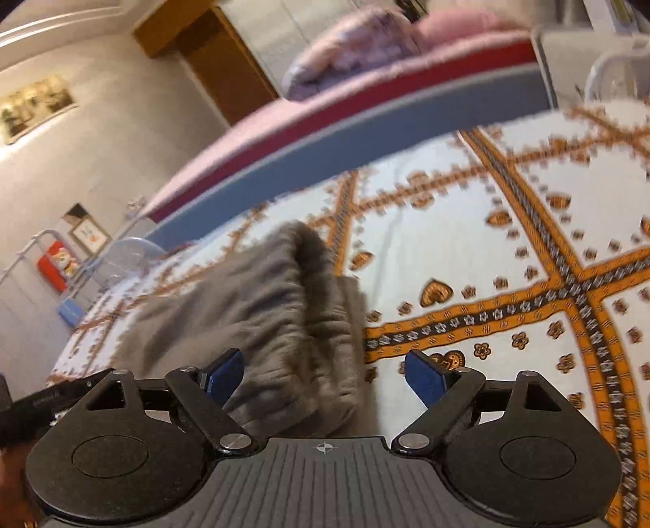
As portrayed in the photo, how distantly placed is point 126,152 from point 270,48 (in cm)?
199.8

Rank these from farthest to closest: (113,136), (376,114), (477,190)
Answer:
(113,136) → (376,114) → (477,190)

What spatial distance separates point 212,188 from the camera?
3.700ft

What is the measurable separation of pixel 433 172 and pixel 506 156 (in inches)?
3.69

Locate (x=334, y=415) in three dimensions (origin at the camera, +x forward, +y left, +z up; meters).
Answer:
(0.133, -0.005, -0.063)

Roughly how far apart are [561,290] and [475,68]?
903 mm

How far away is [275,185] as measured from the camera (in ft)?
3.359

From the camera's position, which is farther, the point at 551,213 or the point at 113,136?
the point at 113,136

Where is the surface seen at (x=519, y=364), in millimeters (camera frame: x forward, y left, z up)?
(140, -109, -47)

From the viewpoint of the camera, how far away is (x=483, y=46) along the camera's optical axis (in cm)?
63.4

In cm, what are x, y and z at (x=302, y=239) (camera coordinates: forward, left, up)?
(19.9, 1.5, 2.7)

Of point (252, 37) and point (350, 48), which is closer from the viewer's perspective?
point (350, 48)

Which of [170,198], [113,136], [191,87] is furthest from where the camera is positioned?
[191,87]

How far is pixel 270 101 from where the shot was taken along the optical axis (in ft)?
10.951

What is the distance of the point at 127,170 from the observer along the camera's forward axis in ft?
7.878

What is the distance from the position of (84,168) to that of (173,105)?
163.4cm

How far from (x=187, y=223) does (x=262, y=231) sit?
36.37 inches

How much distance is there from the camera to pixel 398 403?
0.164m

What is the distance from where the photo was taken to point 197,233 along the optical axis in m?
1.231

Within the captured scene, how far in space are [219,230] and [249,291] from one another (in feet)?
1.395

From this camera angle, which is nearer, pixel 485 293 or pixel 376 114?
pixel 485 293

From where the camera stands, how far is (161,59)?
2880 mm

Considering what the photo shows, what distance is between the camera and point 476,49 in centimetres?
64.5
